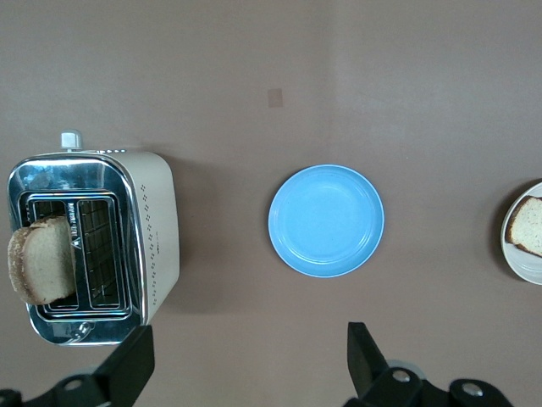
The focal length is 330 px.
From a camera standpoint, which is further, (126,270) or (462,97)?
(462,97)

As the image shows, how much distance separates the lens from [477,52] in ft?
1.76

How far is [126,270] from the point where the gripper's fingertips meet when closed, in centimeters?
29.9

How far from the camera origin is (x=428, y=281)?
1.998ft

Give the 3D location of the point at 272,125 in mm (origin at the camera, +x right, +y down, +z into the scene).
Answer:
(-3, -138, 551)

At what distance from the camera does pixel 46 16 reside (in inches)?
20.19

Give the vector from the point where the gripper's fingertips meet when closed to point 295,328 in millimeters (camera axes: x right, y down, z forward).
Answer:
(51, 168, 458)

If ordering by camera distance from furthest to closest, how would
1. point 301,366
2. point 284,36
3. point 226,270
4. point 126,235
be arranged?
point 301,366, point 226,270, point 284,36, point 126,235

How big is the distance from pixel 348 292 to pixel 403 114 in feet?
1.09

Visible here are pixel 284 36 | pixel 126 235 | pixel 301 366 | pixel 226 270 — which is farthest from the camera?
pixel 301 366

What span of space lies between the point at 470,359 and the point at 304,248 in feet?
1.34

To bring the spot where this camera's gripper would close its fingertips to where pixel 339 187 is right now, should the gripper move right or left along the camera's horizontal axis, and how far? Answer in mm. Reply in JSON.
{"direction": "right", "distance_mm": 123}

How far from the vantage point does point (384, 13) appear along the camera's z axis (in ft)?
1.71

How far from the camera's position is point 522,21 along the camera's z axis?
52.8cm

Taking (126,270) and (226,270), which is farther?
(226,270)

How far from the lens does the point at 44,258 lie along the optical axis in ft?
1.24

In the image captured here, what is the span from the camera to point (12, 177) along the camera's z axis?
38.1 cm

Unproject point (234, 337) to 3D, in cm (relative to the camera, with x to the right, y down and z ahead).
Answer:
(-7.5, 24.7, 62.3)

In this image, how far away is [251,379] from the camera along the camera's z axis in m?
0.64

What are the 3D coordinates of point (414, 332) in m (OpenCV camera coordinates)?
(0.271, 0.242, 0.628)

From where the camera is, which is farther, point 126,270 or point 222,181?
point 222,181

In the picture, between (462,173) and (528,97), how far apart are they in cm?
16.2

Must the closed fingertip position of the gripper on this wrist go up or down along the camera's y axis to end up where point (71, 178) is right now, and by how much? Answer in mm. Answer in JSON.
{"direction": "up", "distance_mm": 96}

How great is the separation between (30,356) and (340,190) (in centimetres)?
66.1

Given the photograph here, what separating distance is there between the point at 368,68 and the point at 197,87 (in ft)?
0.93

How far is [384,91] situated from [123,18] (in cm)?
43.7

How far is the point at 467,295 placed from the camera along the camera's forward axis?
61.6 centimetres
